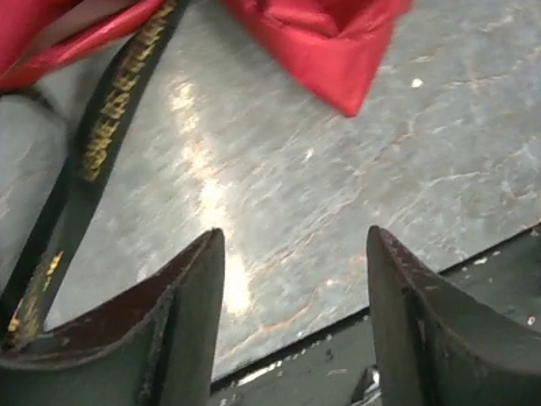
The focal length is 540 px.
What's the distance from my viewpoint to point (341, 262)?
~37.6 cm
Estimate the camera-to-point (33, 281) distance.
~28.1 cm
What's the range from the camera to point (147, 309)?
~9.1 cm
